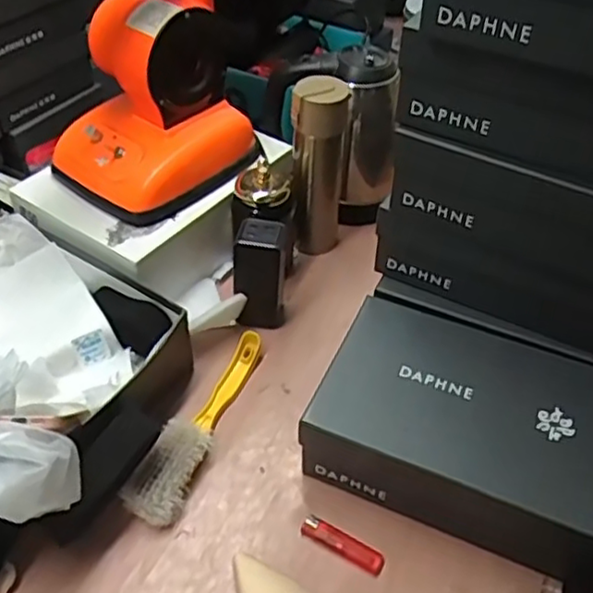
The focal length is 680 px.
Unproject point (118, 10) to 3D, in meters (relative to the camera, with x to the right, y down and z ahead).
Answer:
(-0.201, -0.323, 0.751)

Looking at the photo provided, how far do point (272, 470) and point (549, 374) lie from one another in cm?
28.8

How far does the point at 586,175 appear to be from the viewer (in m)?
0.563

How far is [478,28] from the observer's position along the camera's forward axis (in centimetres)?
50.4

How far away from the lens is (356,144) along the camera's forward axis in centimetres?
92.1

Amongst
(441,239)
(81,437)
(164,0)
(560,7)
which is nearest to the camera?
(560,7)

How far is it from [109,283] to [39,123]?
0.340m

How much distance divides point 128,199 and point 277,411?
0.293m

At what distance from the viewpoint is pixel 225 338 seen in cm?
81.7

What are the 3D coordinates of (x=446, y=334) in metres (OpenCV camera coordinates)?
(0.154, 0.039, 0.698)

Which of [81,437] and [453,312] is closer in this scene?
[81,437]

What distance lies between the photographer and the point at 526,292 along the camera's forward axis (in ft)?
2.181

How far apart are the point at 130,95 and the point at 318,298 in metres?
0.336

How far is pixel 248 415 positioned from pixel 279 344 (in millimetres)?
110

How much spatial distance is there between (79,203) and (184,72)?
7.79 inches

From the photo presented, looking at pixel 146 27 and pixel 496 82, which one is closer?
pixel 496 82

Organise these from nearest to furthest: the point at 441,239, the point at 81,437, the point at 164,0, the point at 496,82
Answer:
the point at 496,82
the point at 81,437
the point at 441,239
the point at 164,0

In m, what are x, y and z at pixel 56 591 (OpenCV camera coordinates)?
(-0.213, 0.261, 0.622)

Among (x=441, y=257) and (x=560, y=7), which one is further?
(x=441, y=257)

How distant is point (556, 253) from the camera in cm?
61.4

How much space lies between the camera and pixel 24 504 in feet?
1.737

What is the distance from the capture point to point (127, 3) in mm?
760

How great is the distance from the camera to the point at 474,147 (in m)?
0.589
